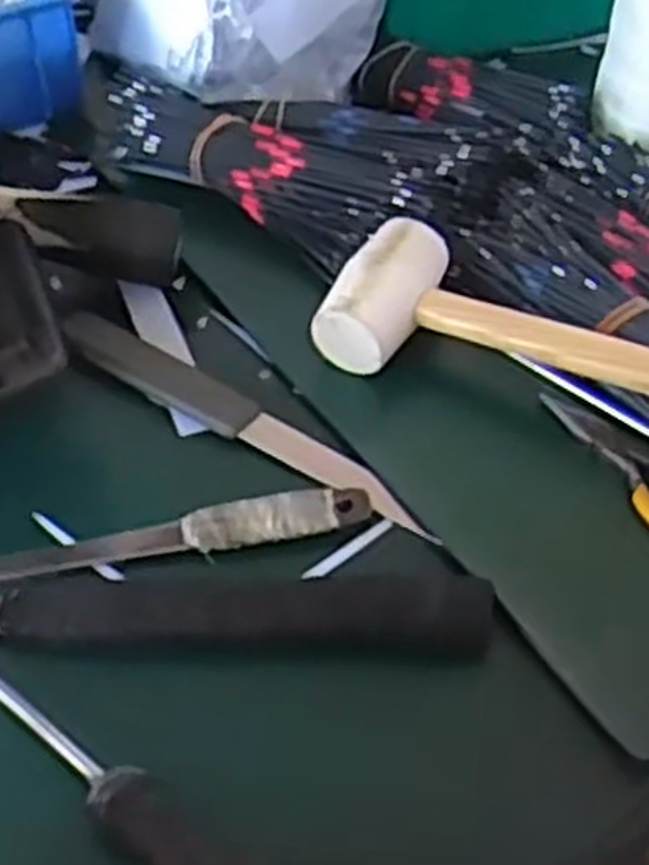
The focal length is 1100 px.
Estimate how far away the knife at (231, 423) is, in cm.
52.2
